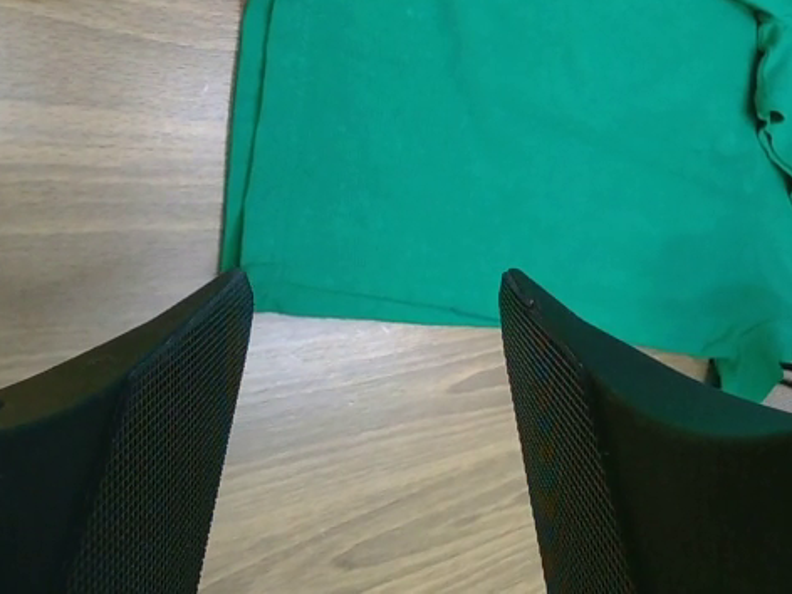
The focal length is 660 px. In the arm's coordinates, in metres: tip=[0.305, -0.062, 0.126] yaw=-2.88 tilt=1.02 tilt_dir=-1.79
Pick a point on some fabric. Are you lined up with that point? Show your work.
Fabric: pixel (556, 39)
Where the gripper would land if lowered straight down: (195, 236)
Error right in the image ≈ 0.197 m
Error up in the image ≈ 0.094 m
Image right, in the arm's axes = (cos(yaw), sin(yaw)) = (cos(-2.88), sin(-2.88)) = (-0.966, -0.259)
Image up, in the arm's axes = (-sin(yaw), cos(yaw)) = (0.259, -0.966)
Move = error right × image right + error up × image up = 0.197 × (-0.966, -0.259) + 0.094 × (0.259, -0.966) = (-0.166, -0.142) m
New position = tip + move = (0.305, -0.062) + (-0.166, -0.142) = (0.139, -0.204) m
Distance to move = √((-0.166)² + (-0.142)²) = 0.218 m
Lined up (within 0.02 m)? 0.218 ≥ 0.02, so no
